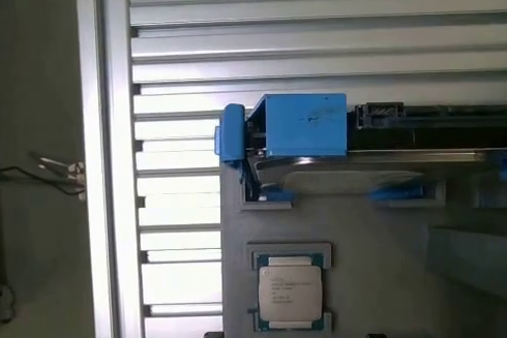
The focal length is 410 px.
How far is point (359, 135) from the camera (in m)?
0.134
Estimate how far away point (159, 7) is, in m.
0.286
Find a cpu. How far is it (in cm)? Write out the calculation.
Location: (290, 289)
Opposite edges: (290, 257), (290, 328)
Apparent size = 328 - 257 = 71 px
Physical size: about 4.7 cm
Depth = focal length * physical size / apparent size = 410 * 4.7 / 71 = 27.1 cm
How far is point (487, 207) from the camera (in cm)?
27.1
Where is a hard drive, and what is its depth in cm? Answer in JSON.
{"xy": [396, 142], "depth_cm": 13.4}
